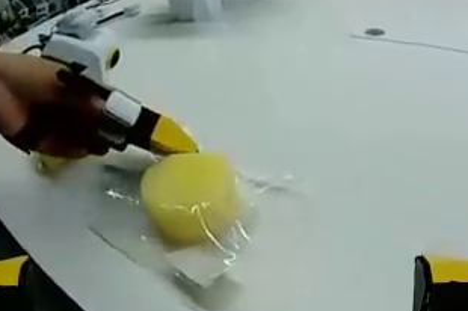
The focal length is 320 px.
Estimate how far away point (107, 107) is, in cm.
26.6
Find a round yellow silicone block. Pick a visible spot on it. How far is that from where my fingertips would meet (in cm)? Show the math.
Where the fingertips would meet: at (252, 252), depth ≈ 12.8 cm
Round yellow silicone block: at (190, 195), depth ≈ 23.6 cm
Forward = object depth - fingertip depth = 23.6 - 12.8 = 10.8 cm
Right of the fingertips ≈ -3.7 cm
Down from the fingertips ≈ 0.0 cm
Total distance = √(forward² + right² + down²) = √(10.8² + (-3.7)² + 0.0²) = 11.4 cm
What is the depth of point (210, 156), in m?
0.272
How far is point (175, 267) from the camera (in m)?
0.222
